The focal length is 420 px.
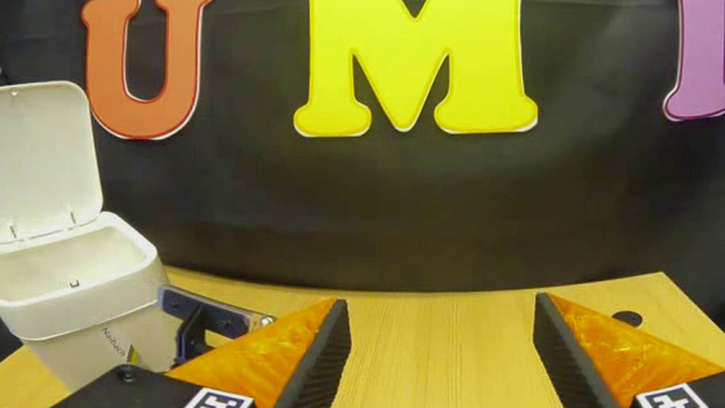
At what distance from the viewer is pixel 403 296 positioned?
0.750 meters

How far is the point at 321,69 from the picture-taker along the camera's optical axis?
0.579 metres

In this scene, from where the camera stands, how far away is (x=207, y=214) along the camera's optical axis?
0.711 m

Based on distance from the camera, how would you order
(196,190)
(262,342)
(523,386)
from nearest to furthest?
(262,342) → (523,386) → (196,190)

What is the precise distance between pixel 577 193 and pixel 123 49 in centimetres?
84.9

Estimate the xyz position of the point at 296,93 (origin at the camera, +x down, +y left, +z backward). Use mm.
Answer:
(-184, 105, -602)

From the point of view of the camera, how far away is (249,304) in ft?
2.420

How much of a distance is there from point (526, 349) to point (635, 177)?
13.91 inches

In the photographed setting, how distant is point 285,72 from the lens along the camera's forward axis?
23.33 inches

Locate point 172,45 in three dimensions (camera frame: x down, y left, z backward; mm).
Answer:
(-279, 342, -608)

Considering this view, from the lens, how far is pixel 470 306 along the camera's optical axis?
2.287 ft

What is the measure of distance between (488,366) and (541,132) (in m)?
0.403

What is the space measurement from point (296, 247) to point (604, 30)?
2.097 feet

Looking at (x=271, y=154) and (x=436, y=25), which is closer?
(x=436, y=25)

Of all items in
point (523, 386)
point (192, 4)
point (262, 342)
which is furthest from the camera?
point (192, 4)

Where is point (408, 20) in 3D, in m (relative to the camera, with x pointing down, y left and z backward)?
(-0.292, -0.058, -0.525)

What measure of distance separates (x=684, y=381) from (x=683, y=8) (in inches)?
25.38

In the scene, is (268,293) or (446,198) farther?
(268,293)

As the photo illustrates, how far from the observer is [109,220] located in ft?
1.530

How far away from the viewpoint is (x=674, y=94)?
473 mm

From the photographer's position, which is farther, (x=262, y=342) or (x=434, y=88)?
(x=434, y=88)

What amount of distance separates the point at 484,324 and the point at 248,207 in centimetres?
44.7

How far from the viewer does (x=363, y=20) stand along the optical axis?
1.767 feet
